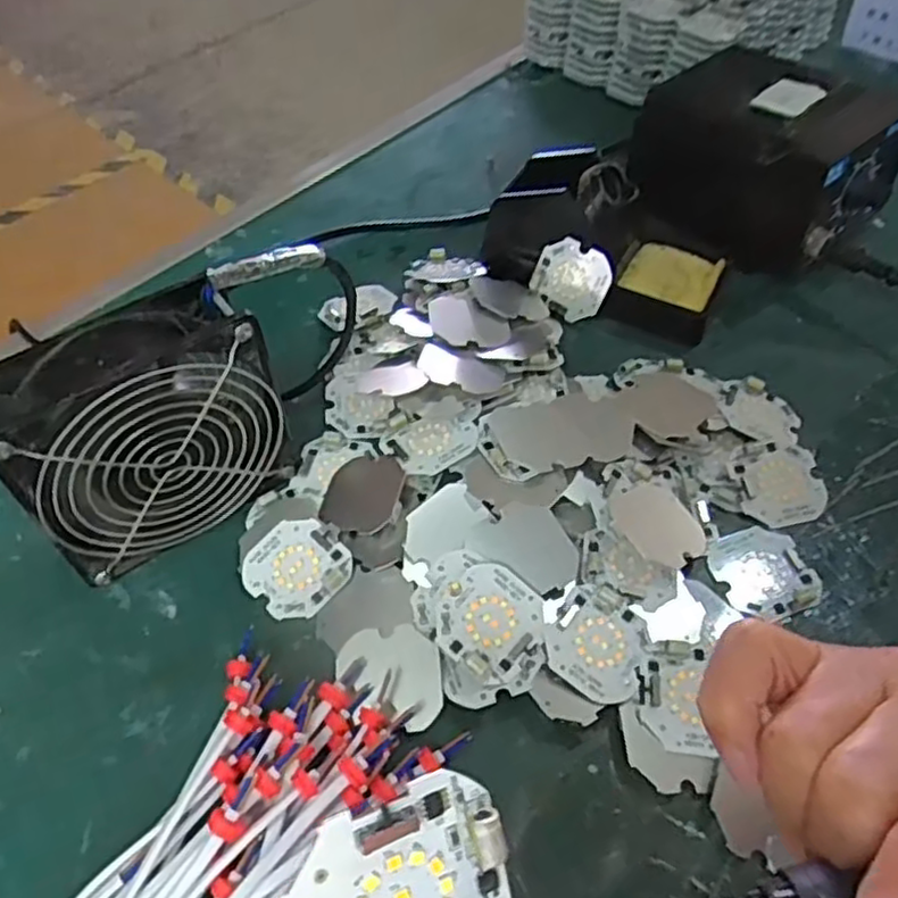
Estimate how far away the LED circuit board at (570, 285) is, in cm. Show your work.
Opposite edges: (598, 250), (564, 321)
Real size ~ 5.0 cm
Size in pixels = sqrt((598 - 564)**2 + (321 - 250)**2) = 79 px
Focal length ~ 760 px
Depth = focal length * real size / size in pixels = 760 * 5.0 / 79 = 48.1 cm
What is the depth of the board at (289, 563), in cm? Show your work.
Opposite edges: (255, 598), (327, 526)
Real size ~ 5.0 cm
Size in pixels = sqrt((327 - 255)**2 + (598 - 526)**2) = 102 px
Depth = focal length * real size / size in pixels = 760 * 5.0 / 102 = 37.3 cm
